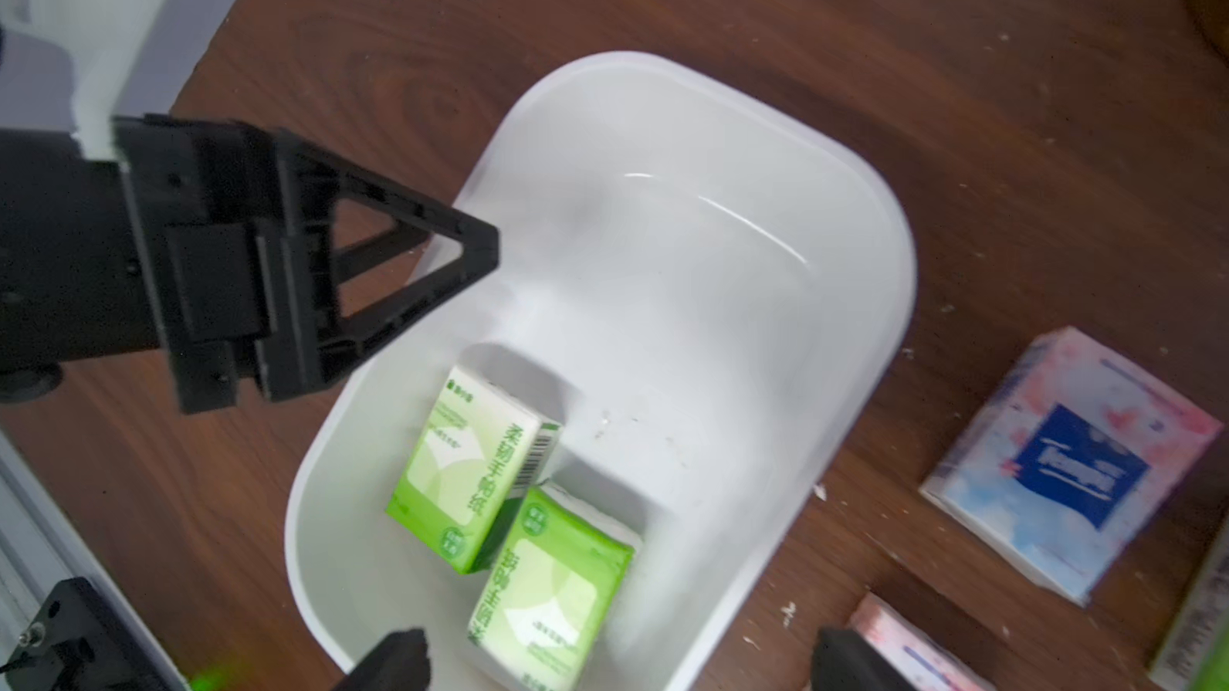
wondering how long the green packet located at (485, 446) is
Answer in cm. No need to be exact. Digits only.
7
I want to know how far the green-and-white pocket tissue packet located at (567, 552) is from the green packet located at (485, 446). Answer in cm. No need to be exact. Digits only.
6
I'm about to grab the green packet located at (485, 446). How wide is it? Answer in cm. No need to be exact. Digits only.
5
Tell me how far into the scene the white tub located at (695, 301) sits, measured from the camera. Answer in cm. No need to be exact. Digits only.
25
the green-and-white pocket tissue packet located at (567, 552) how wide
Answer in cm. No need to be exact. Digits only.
5
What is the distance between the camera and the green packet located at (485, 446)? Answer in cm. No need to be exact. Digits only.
23
